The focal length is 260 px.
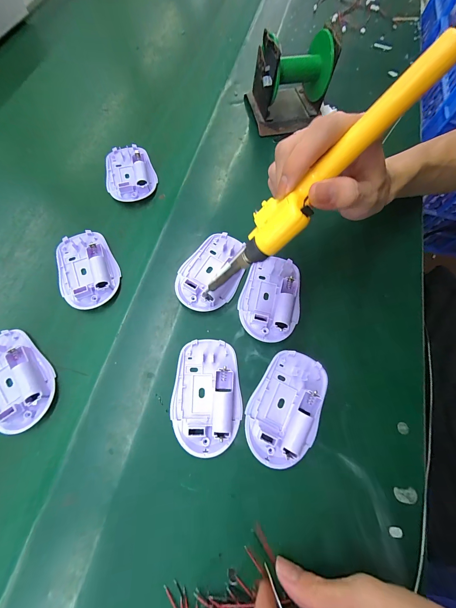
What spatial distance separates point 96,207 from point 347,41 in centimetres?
63.7

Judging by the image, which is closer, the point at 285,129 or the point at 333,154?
the point at 333,154

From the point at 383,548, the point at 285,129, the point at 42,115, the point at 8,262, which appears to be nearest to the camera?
the point at 383,548

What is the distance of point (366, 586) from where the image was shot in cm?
17.1

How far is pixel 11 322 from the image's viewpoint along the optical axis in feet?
0.837

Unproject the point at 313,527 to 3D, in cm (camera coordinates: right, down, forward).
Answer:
(7.0, 18.5, 22.0)

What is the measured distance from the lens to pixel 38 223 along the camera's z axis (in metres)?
0.300

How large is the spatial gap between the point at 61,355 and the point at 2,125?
452 millimetres

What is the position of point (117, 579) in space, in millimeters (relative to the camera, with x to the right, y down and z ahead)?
(-81, 202, 191)

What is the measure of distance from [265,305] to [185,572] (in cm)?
22.6

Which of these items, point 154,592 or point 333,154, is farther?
point 154,592

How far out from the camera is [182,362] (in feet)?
0.808

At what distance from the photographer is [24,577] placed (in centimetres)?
18.7

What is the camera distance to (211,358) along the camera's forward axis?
250 mm

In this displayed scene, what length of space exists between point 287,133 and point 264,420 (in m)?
0.367

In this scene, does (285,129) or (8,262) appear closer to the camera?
(8,262)

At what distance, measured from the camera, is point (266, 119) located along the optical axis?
1.143ft

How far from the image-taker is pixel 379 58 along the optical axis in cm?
43.5

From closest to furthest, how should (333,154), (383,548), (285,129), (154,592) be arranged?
(333,154), (154,592), (383,548), (285,129)

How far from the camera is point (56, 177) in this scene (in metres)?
0.565

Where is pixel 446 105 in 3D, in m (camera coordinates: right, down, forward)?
(0.353, -0.323, 0.421)

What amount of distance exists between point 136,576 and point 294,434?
0.514 ft

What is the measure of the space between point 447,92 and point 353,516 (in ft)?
2.148
